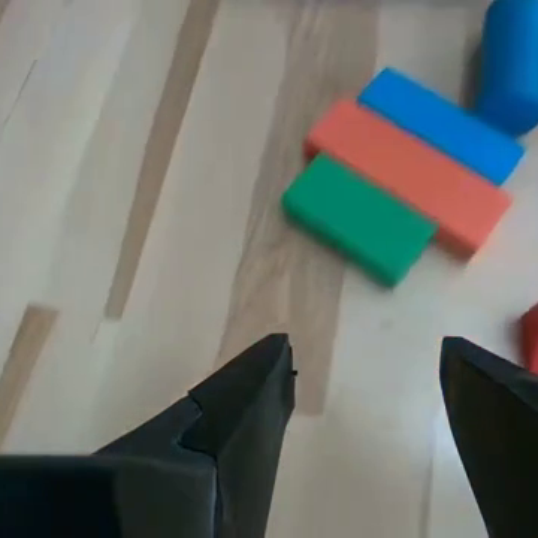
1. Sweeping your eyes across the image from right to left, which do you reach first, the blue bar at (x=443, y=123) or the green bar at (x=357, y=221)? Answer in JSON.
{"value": "the blue bar"}
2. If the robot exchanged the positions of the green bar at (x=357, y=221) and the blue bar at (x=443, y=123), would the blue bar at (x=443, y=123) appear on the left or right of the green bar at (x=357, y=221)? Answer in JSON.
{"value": "left"}
